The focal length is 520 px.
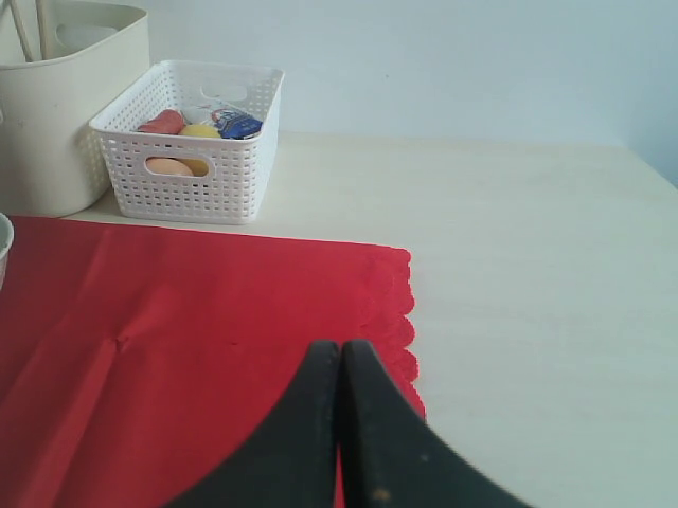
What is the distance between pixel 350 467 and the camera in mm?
88

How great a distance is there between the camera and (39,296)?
1.245 ft

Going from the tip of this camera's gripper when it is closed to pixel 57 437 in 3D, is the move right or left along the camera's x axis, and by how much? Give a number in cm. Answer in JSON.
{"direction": "left", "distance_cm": 15.5}

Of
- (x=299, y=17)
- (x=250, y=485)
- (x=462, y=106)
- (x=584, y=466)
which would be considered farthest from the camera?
(x=462, y=106)

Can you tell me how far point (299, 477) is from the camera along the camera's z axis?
67 millimetres

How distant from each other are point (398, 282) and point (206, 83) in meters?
0.36

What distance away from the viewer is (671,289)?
1.475 ft

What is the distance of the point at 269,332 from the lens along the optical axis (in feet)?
1.19

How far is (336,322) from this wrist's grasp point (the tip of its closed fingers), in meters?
0.26

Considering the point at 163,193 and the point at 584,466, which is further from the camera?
the point at 163,193

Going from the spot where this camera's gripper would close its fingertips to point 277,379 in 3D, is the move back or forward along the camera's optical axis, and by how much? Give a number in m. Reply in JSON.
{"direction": "forward", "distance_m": 0.212}

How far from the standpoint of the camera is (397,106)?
2.183 ft

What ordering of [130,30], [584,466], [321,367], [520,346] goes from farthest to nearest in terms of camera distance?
[130,30]
[520,346]
[584,466]
[321,367]

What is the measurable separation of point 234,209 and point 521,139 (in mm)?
411

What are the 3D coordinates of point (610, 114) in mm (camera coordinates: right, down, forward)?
(349, -151, 671)

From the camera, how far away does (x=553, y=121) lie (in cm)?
67.6

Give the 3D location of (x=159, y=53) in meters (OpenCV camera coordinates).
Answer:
(-0.212, -0.216, 0.630)

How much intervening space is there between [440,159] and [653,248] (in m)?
0.24

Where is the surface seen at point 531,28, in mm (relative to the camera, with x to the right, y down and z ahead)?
(225, -237, 608)

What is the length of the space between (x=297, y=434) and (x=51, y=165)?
0.45 meters

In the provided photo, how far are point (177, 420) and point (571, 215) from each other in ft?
1.41

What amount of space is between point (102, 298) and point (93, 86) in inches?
7.66

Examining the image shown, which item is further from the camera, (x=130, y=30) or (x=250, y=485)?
(x=130, y=30)

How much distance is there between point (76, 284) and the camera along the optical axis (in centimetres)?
39.3

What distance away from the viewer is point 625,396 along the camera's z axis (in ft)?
1.15

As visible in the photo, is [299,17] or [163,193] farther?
[299,17]

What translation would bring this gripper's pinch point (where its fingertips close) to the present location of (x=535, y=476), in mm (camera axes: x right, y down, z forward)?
(110, 103, 176)
